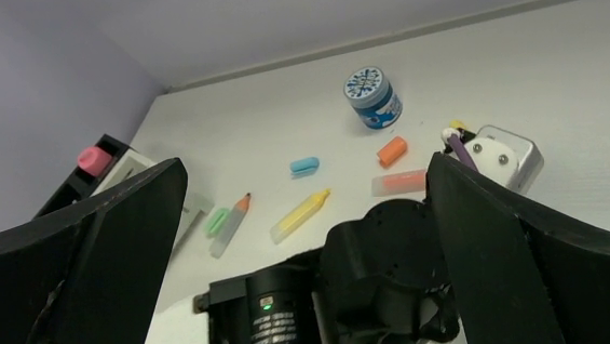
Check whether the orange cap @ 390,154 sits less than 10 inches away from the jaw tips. no
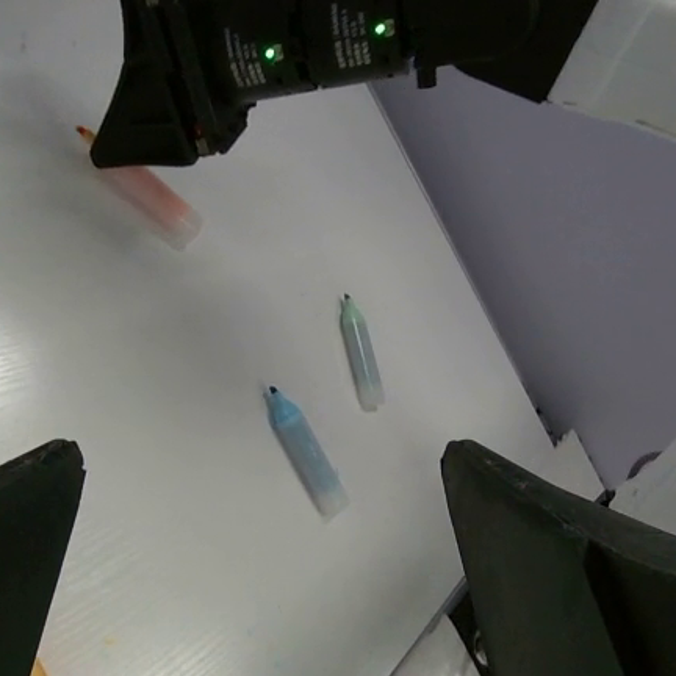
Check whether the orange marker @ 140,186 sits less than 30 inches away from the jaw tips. yes
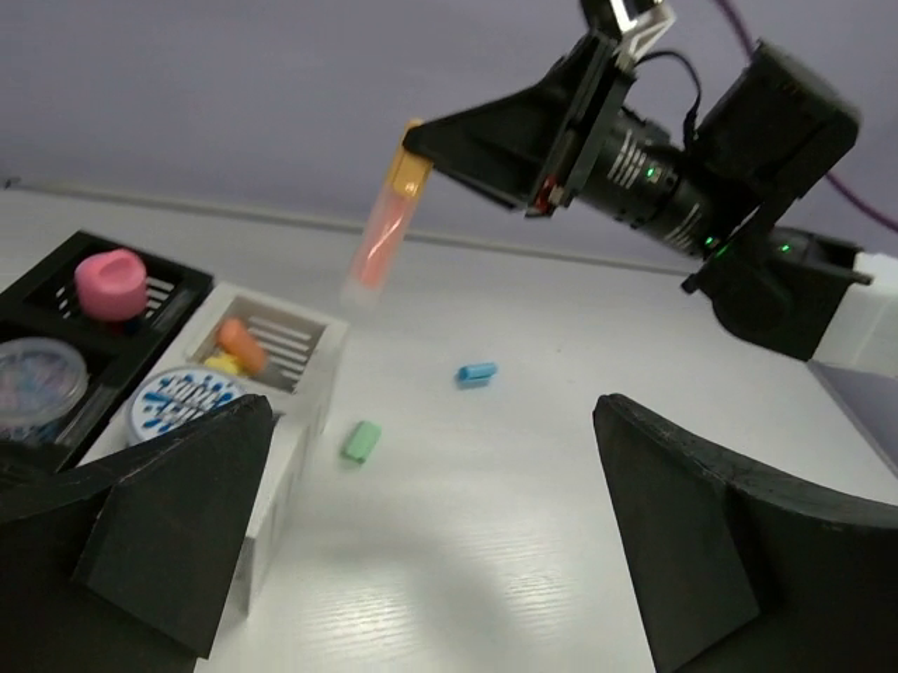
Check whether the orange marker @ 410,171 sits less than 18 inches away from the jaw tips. yes
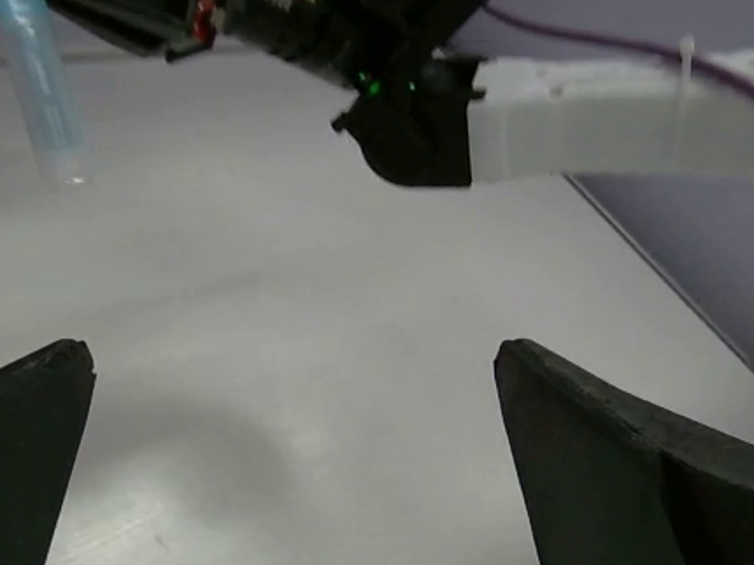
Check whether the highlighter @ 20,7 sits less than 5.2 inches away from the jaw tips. no
